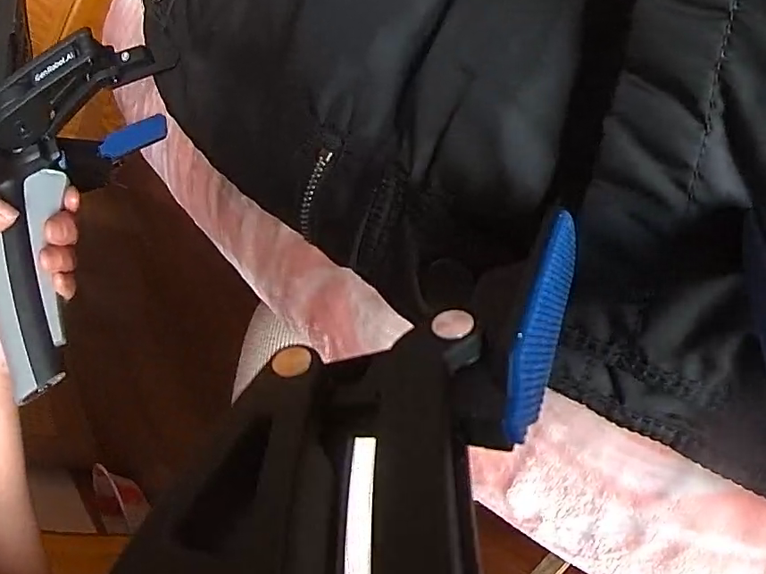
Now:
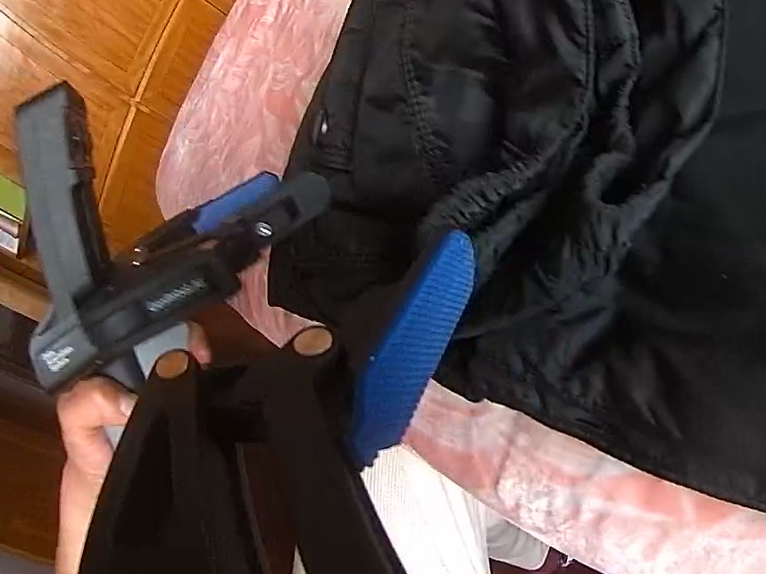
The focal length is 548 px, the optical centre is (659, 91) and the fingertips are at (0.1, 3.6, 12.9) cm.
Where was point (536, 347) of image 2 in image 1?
[638, 310]
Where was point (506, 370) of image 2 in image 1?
[578, 339]
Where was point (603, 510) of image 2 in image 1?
[679, 540]
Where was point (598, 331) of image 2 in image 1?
[725, 293]
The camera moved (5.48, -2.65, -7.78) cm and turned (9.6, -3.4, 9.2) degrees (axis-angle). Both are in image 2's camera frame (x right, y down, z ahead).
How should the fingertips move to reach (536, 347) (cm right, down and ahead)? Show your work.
Match in image 1: (638, 310)
Lens distortion: too large to triangulate
Estimated depth ≈ 18.8 cm
Right of the camera ≈ -4.7 cm
Down from the camera ≈ 9.7 cm
Offset = (right, down, depth) − fingertips = (-4.7, 9.7, 18.8) − (0.1, 3.6, 12.9) = (-4.8, 6.1, 5.9) cm
Between the fingers? no
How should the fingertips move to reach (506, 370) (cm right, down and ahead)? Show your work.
Match in image 1: (578, 339)
Lens distortion: too large to triangulate
Estimated depth ≈ 18.8 cm
Right of the camera ≈ -6.0 cm
Down from the camera ≈ 10.9 cm
Offset = (right, down, depth) − fingertips = (-6.0, 10.9, 18.8) − (0.1, 3.6, 12.9) = (-6.1, 7.3, 5.9) cm
Between the fingers? no
